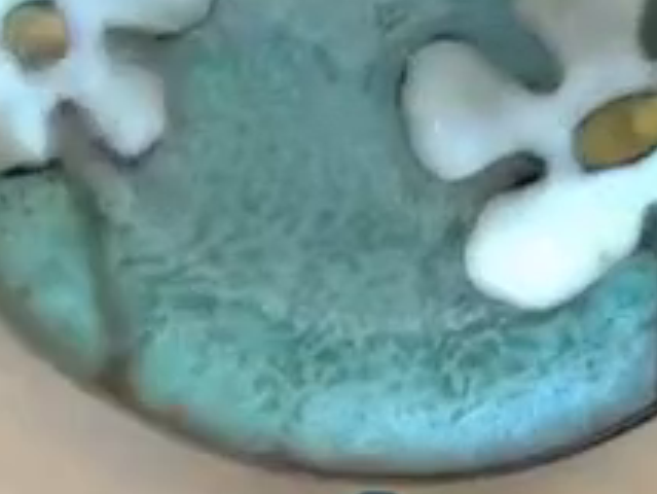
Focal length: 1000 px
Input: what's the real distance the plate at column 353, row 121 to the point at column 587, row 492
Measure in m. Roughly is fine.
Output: around 0.11 meters
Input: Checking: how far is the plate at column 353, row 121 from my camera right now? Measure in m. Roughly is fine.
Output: around 0.23 meters
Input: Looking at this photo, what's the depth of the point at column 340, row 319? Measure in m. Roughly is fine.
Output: around 0.24 meters
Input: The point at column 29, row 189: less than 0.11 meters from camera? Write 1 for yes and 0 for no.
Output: 0
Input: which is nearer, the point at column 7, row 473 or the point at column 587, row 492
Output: the point at column 587, row 492
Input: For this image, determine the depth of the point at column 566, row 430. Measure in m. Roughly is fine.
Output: around 0.23 meters
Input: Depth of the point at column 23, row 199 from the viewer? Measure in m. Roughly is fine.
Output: around 0.25 meters
